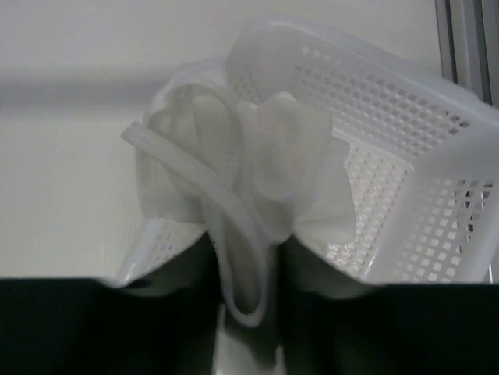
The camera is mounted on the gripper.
How far must the fingertips go to be at the white basket at pixel (422, 164)?
(A) 26.9 cm
(B) 9.3 cm
(C) 15.8 cm
(D) 5.4 cm
Answer: A
